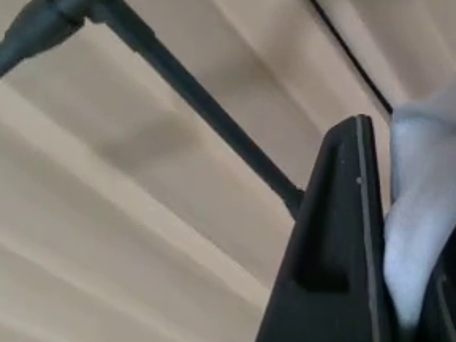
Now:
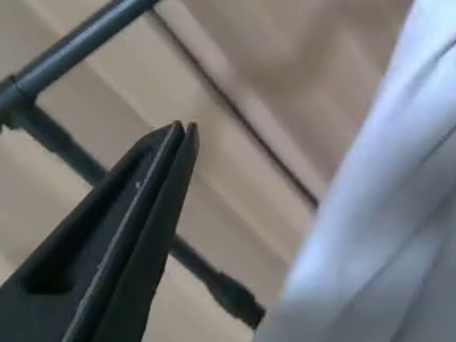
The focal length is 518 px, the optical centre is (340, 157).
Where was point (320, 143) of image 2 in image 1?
[410, 58]
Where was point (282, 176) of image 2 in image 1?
[366, 91]
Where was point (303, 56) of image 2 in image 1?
out of view
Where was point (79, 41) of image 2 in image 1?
out of view
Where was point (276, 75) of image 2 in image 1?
out of view
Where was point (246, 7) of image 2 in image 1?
out of view
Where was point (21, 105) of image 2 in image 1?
out of view
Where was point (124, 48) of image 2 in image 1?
out of view
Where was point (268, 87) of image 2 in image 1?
out of view
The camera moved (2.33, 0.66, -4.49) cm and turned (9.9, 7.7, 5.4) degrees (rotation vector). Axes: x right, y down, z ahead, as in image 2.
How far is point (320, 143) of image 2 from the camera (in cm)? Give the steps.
Same point in image 1: (410, 58)
Lens distortion: small
Corrected for the turn = (410, 58) rotated by (-9.9, -7.7, -5.4) degrees = (334, 146)
Shift in x = 334 - 320 = 14 px
Pixels from centre = 334 - 340 = -6 px
Depth = (focal length * move right - pixels from centre * move ahead) / shift = (518 * 2.33 - (-6) * (-4.49)) / 14 = (1206.94 - 26.94) / 14 = 1180 / 14 = 84.3 cm
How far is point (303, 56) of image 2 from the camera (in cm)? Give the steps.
Same point in image 1: out of view, so can't triangulate
Depth by eye ≈ 74.5 cm
